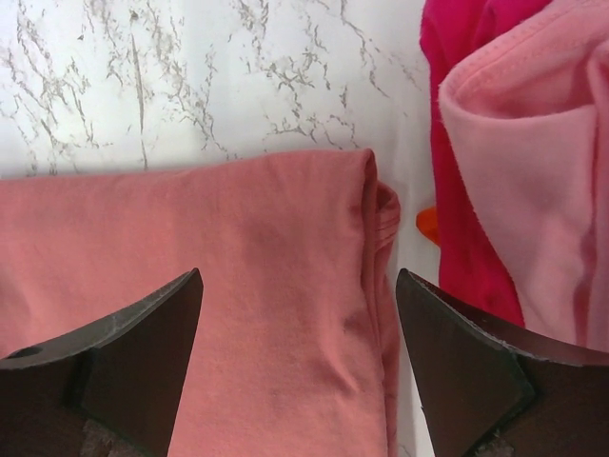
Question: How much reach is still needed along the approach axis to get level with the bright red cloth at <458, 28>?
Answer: approximately 2.0 inches

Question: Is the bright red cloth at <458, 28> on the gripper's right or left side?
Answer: right

